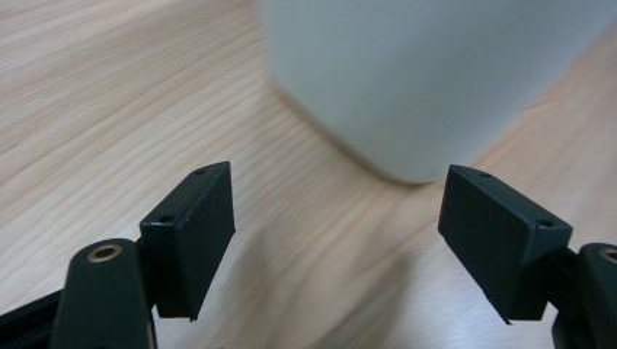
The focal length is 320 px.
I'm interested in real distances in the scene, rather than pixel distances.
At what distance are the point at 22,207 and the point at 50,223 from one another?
0.55 inches

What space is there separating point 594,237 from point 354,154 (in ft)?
0.319

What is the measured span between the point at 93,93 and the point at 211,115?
0.191ft

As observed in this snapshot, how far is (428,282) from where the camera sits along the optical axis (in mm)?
111

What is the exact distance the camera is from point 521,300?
65mm

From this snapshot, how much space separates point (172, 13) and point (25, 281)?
14.9 cm

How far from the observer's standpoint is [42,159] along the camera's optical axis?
129mm

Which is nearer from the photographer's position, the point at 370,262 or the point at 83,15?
the point at 370,262

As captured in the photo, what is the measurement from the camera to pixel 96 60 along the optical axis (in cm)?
15.9

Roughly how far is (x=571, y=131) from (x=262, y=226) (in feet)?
0.489

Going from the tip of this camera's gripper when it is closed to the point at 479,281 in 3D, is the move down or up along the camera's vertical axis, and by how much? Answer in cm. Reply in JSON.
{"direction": "down", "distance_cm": 1.8}

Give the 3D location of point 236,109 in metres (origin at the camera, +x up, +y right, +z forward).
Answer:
(0.030, -0.033, 0.146)

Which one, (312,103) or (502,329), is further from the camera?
(312,103)

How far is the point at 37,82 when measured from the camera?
0.150 m

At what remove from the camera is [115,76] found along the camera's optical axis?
154 millimetres

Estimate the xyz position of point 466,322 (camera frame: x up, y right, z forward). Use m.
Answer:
(-0.049, 0.052, 0.104)

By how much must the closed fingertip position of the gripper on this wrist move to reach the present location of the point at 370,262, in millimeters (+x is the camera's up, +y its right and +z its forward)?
(-24, 13, 0)

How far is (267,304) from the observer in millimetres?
105

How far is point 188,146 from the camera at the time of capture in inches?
5.33

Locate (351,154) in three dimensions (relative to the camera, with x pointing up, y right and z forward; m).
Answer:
(0.009, 0.018, 0.136)

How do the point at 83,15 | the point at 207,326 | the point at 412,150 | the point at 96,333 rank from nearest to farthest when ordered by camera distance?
1. the point at 96,333
2. the point at 207,326
3. the point at 412,150
4. the point at 83,15

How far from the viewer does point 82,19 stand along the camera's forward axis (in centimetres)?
17.4

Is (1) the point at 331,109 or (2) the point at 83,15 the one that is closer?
(1) the point at 331,109

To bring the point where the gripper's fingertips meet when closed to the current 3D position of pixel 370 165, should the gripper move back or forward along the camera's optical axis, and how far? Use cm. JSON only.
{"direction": "forward", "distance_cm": 2.0}

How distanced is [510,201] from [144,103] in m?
0.148

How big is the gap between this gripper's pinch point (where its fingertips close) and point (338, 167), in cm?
2.2

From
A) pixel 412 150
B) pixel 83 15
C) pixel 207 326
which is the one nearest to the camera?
pixel 207 326
